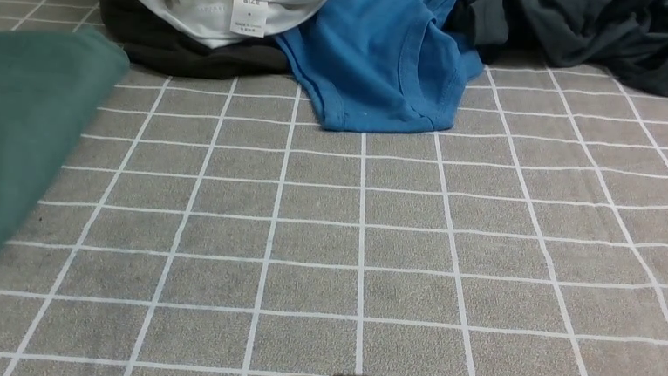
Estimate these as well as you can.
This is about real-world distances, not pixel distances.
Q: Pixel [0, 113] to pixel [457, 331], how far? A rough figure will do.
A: 0.26m
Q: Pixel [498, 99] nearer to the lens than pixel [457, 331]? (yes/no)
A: no
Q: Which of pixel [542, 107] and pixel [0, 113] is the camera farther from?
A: pixel [542, 107]
